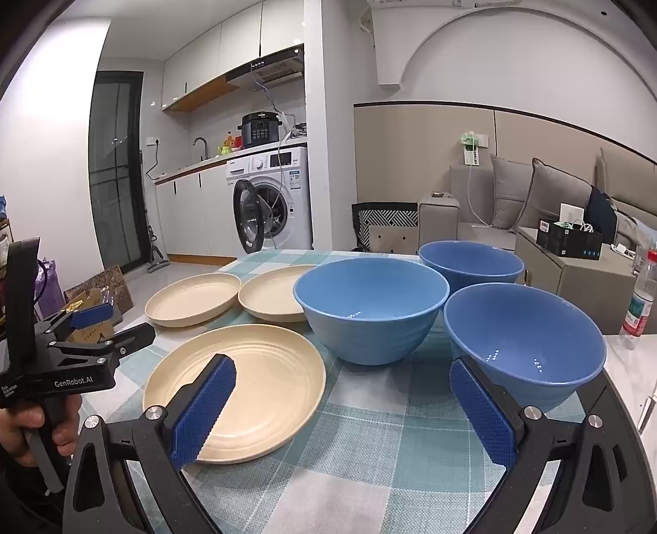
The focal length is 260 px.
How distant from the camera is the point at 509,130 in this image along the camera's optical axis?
51.44 inches

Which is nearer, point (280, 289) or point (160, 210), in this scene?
point (280, 289)

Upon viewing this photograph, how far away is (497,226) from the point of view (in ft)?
4.346

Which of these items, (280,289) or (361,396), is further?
(280,289)

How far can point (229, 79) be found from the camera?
5.355 feet

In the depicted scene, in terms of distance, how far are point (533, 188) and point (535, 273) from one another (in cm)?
73.8

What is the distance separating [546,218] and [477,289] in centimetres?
123.3

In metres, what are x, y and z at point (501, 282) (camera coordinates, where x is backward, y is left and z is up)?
(-0.248, -0.196, -0.015)

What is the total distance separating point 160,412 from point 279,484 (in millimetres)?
143

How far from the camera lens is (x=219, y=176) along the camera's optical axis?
1.796 metres

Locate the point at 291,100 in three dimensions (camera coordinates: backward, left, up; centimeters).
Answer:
(-188.1, 33.5, 142.4)

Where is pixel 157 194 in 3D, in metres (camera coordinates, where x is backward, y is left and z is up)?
(-2.181, 1.759, 0.771)

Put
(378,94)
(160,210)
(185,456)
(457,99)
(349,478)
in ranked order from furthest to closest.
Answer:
(160,210) > (378,94) > (457,99) > (349,478) > (185,456)

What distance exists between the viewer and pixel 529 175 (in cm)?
113.1

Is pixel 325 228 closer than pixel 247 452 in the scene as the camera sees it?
No

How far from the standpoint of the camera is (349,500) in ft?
0.419

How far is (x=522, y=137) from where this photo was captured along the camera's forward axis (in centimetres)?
127.6

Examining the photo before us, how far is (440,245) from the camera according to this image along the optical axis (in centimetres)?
41.9

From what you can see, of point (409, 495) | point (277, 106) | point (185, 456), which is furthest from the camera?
point (277, 106)

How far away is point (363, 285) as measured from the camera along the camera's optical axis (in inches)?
13.73

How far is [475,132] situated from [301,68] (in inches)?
55.62

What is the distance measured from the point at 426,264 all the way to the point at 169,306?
0.462 meters

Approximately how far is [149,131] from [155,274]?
1.485 meters
